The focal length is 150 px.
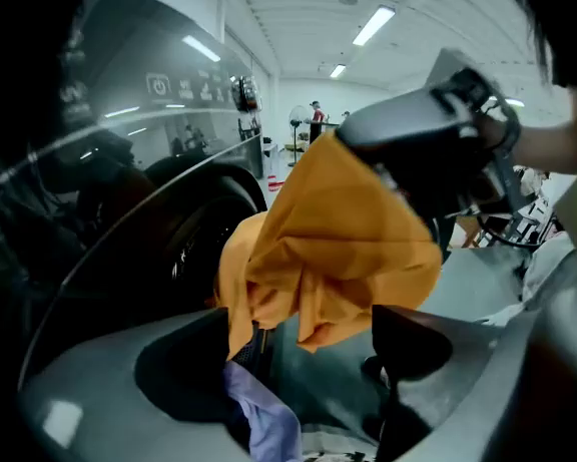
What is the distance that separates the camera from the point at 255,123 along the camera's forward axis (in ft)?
0.828

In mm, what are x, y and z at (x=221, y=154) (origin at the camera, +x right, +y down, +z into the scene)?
(-72, -81, 147)

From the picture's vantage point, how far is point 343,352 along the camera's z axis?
1.637 ft

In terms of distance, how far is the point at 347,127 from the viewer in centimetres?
9.0

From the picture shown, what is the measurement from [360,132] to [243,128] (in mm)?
182

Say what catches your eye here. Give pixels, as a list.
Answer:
- lavender cloth [266, 427]
- black-and-white patterned cloth [326, 461]

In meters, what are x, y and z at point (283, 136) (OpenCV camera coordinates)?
(-0.178, -2.907, 4.239)

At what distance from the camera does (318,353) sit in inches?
20.26

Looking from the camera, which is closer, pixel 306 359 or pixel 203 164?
pixel 203 164

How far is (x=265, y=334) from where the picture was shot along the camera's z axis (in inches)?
14.37

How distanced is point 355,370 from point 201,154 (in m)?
0.768

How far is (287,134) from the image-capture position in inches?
165.99

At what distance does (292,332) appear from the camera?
0.590 meters

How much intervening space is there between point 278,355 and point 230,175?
65.2 cm

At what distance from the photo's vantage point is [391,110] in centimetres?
7.1

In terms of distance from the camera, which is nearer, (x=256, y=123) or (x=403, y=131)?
(x=403, y=131)

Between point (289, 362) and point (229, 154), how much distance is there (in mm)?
698
